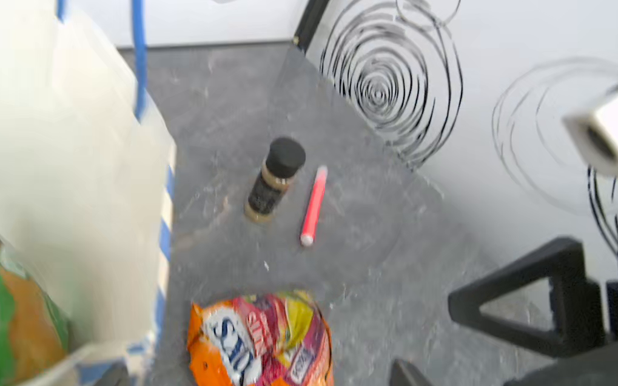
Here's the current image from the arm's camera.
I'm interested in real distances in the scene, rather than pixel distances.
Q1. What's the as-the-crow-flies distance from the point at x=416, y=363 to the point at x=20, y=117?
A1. about 0.43 metres

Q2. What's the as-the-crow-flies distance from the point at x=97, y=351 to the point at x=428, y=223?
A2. about 0.57 metres

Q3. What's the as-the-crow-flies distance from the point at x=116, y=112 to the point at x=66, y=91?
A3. about 0.05 metres

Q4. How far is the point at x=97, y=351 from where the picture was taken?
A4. about 0.11 metres

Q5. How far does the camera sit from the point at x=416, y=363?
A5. about 0.47 metres

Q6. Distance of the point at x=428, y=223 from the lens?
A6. about 0.63 metres

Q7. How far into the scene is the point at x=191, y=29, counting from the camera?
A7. about 0.68 metres

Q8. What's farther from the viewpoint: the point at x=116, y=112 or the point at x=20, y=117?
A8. the point at x=20, y=117

